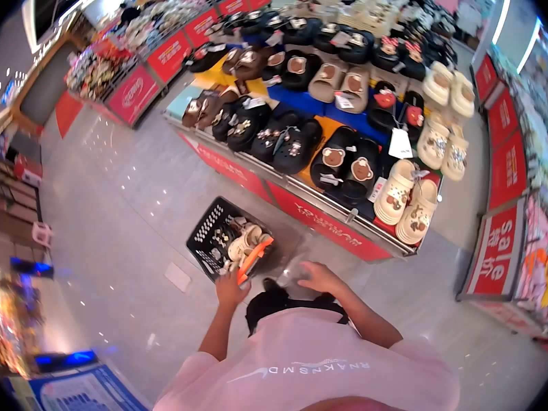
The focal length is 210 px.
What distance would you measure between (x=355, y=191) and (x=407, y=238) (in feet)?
0.815

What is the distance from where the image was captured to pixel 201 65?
2.784 ft

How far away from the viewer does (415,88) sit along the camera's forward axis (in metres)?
0.617

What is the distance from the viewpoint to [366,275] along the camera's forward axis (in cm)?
141.9

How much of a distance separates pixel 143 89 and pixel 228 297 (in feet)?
9.882

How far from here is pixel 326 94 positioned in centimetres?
66.7

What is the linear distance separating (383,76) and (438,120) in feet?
0.999

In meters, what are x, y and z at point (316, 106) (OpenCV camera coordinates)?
(0.178, -0.412, 0.794)

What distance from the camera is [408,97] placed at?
2.091 feet

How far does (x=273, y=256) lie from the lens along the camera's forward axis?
5.273ft

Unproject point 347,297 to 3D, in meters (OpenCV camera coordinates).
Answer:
(0.181, 0.227, 0.463)

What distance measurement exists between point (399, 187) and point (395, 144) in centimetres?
14.6

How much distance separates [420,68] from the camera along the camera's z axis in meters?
0.512

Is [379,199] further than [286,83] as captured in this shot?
No

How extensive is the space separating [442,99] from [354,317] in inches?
29.60

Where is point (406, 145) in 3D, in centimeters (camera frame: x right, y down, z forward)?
(44.9, -20.3, 59.2)

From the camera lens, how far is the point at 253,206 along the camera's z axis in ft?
6.050

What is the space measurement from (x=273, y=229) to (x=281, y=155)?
107.0cm

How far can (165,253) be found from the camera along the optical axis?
168.9 cm
